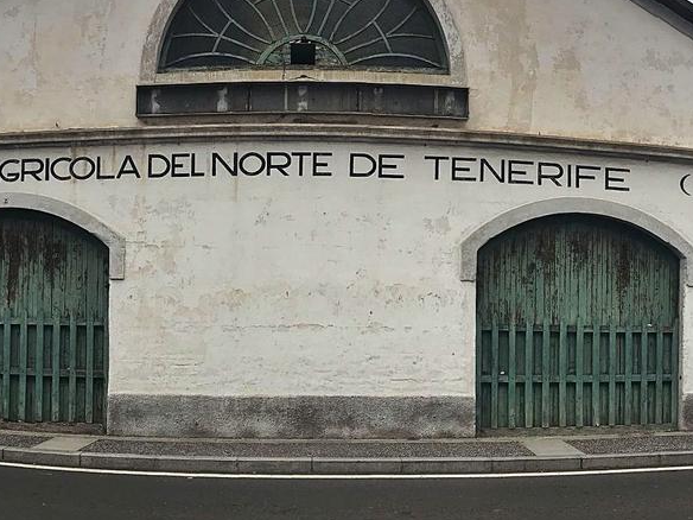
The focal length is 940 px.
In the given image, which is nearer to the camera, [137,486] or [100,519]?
[100,519]

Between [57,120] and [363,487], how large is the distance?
6.40 m

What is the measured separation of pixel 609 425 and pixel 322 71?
19.7 feet

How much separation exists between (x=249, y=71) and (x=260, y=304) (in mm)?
3046

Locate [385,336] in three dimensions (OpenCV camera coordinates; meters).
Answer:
(0.47, 0.94, 11.77)

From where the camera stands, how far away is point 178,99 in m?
12.2

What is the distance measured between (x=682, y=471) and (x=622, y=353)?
8.70ft

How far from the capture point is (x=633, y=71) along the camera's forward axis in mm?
12865

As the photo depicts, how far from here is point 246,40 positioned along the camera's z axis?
496 inches

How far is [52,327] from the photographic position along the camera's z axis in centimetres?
1228

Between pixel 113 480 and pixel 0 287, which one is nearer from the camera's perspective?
pixel 113 480

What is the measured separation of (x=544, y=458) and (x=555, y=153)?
158 inches

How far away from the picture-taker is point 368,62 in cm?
1265

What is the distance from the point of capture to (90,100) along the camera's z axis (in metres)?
12.2

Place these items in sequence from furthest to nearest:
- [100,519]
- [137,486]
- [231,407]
1. [231,407]
2. [137,486]
3. [100,519]

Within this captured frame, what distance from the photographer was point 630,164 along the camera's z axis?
41.6 feet

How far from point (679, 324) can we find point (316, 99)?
5745 millimetres

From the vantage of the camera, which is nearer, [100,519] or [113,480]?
[100,519]

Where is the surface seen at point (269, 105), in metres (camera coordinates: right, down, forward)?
(-1.00, -2.01, 12.12)

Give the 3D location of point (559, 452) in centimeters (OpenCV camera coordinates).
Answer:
(240, 218, 1100)

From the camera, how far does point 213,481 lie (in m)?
9.39

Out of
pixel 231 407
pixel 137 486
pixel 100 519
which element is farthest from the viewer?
pixel 231 407

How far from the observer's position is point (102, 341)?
12.1 metres
